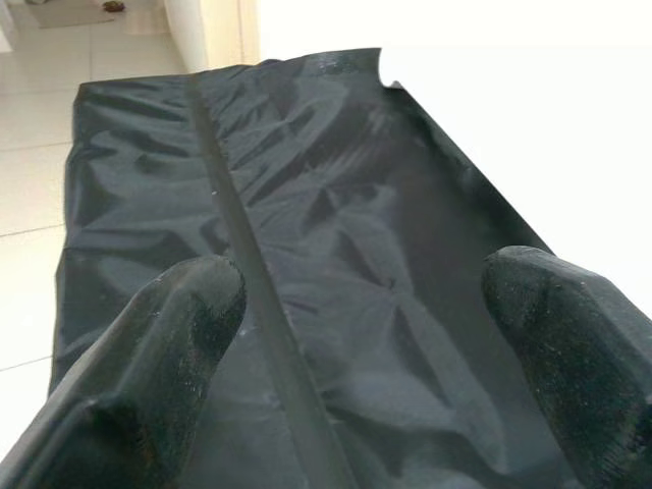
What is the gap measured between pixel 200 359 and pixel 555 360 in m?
0.066

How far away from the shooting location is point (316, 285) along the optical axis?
0.876 ft

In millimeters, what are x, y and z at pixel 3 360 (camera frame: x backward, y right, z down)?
(-848, -675, 248)

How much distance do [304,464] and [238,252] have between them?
5.67 inches

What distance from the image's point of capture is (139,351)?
6.2cm

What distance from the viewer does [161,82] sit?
0.445 m

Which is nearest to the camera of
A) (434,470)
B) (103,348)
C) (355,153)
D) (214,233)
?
(103,348)

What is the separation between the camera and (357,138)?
1.258ft

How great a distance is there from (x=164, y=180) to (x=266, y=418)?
0.216 metres

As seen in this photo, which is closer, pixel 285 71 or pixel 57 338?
pixel 57 338

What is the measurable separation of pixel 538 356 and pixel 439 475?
14.0 cm

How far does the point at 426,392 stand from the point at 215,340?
16.5 centimetres

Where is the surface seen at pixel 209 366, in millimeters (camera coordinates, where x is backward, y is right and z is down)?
(-83, -24, 25)

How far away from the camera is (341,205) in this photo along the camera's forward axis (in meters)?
0.322

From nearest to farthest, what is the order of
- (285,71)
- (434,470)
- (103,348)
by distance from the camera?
(103,348) < (434,470) < (285,71)

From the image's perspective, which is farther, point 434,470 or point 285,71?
point 285,71

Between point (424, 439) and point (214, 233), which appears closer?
point (424, 439)

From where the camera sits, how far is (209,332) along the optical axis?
0.265 ft

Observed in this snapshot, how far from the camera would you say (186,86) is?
44.0 cm

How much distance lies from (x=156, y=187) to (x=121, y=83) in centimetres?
18.6

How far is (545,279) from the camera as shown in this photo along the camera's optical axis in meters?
0.078

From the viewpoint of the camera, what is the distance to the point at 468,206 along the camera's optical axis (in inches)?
12.86

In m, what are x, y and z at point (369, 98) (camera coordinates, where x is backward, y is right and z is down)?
(-0.429, 0.043, -0.149)
